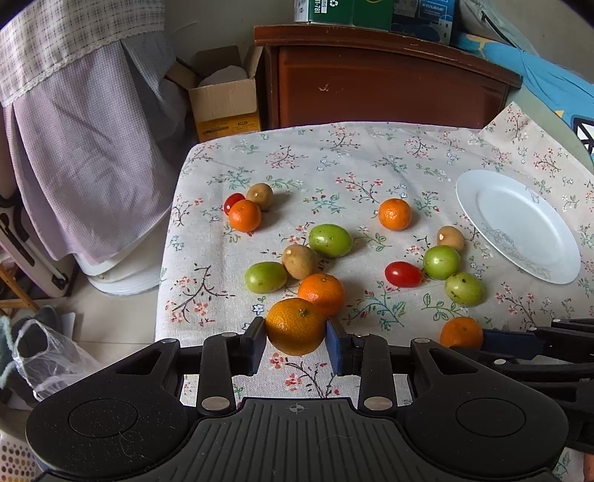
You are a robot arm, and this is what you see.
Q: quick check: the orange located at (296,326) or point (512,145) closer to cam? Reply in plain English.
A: The orange located at (296,326) sits closer.
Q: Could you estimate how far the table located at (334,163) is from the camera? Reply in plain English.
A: That's 33.6 cm.
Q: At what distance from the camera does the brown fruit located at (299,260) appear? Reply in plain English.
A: Looks like 20.4 cm.
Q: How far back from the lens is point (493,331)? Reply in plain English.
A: I'd say 15.6 cm.
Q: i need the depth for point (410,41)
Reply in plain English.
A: Roughly 28.0 cm from the viewpoint.
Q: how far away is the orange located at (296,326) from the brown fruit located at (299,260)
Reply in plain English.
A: I'd say 7.6 cm.
